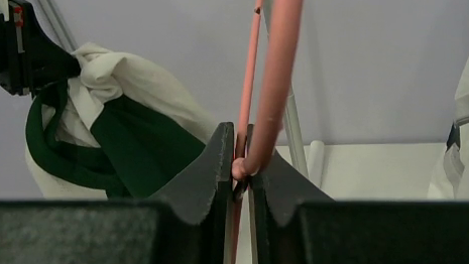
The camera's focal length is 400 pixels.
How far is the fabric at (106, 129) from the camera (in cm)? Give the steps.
Real span ≈ 20.7 cm
Edge pixels: (40, 188), (170, 74)
Span in pixels = √((170 - 40)² + (188 - 74)²) = 173 px
Depth = focal length × real span / span in pixels = 400 × 20.7 / 173 = 47.9 cm
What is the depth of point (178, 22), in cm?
86.0
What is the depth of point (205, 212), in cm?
7.0
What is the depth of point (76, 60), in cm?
47.6
